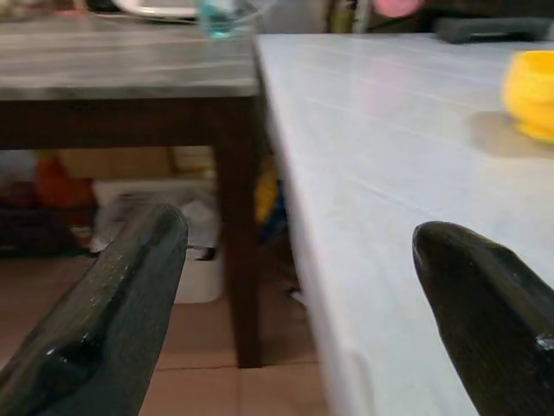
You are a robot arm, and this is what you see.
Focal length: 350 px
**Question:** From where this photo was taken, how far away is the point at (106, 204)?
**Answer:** Roughly 101.3 cm.

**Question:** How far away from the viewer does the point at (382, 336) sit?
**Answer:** Roughly 13.3 cm.

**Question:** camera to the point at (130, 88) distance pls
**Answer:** Roughly 37.7 cm.

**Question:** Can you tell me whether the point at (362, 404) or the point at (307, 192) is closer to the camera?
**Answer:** The point at (362, 404).

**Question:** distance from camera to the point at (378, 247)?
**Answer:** Roughly 17.5 cm.

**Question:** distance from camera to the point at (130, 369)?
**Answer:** Roughly 6.6 cm.

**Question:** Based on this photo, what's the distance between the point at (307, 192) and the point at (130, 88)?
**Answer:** Roughly 26.9 cm.

